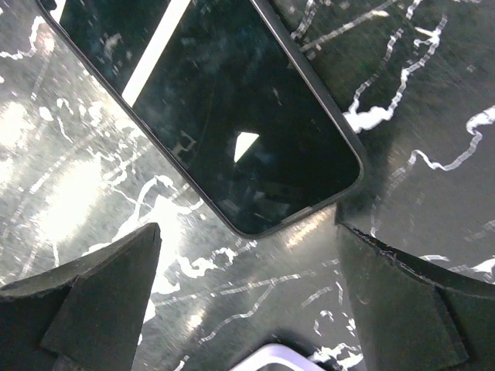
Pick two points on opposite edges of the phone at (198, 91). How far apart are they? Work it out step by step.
True span ≈ 7.5 cm
Endpoints: (148, 136), (280, 20)
Span in the image = √((280 - 148)² + (136 - 20)²) = 176 px
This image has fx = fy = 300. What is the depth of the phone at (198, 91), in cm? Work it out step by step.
Distance = focal length × true span / span in the image = 300 × 7.5 / 176 = 12.8 cm
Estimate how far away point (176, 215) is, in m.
0.173
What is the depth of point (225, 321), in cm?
20.8
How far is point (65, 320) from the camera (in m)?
0.073
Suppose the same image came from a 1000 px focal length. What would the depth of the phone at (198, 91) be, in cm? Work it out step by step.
Distance = focal length × true span / span in the image = 1000 × 7.5 / 176 = 42.6 cm
